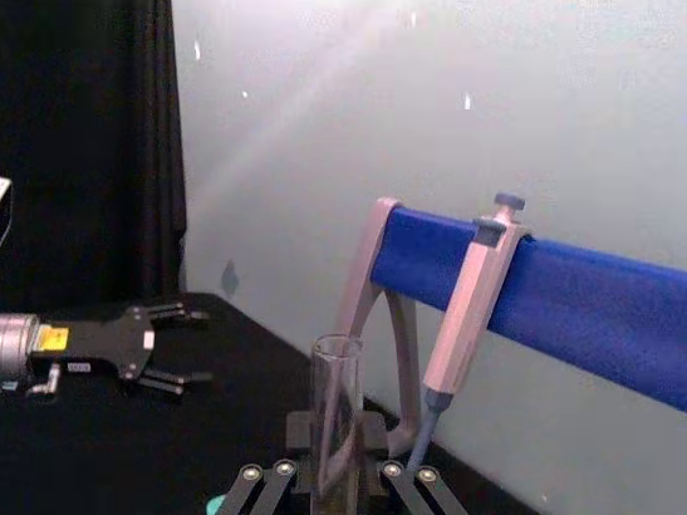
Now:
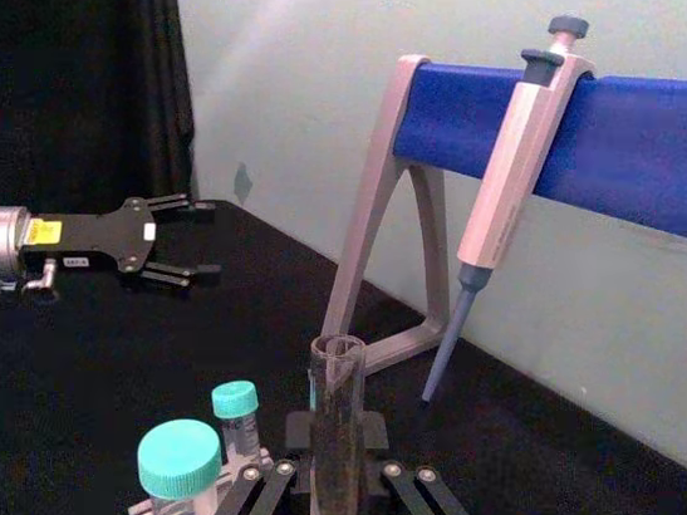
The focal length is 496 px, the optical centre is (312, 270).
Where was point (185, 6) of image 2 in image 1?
[186, 120]
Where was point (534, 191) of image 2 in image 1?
[487, 327]
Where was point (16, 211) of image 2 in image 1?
[29, 319]
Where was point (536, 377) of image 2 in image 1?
[502, 485]
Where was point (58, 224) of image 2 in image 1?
[65, 331]
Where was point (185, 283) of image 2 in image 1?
[179, 390]
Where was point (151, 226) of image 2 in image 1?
[150, 335]
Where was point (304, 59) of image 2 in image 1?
[293, 179]
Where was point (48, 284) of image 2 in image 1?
[52, 389]
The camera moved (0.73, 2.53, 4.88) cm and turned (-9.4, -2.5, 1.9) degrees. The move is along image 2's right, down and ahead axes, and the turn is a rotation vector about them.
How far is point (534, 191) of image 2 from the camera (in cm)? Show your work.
Match in image 1: (487, 327)
Lens distortion: small
Without the rotation = (487, 327) rotated by (9.4, 2.5, -1.9) degrees = (511, 239)
Parallax in y = 239 - 191 = 48 px
Pixels from centre = 239 - 270 = -31 px
Depth = (focal length · move down - pixels from centre · move ahead) / parallax = (496 · 2.53 - (-31) · 4.88) / 48 = (1254.88 - (-151.28)) / 48 = 1406.16 / 48 = 29.3 cm
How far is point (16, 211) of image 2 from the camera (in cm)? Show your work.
Match in image 1: (29, 319)
Lens distortion: small
Without the rotation = (29, 319) rotated by (9.4, 2.5, -1.9) degrees = (59, 246)
Parallax in x = 59 - 16 = 43 px
Pixels from centre = 59 - 312 = -253 px
Depth = (focal length · move right - pixels from centre · move ahead) / parallax = (496 · 0.73 - (-253) · 4.88) / 43 = (362.08 - (-1234.64)) / 43 = 1596.72 / 43 = 37.1 cm
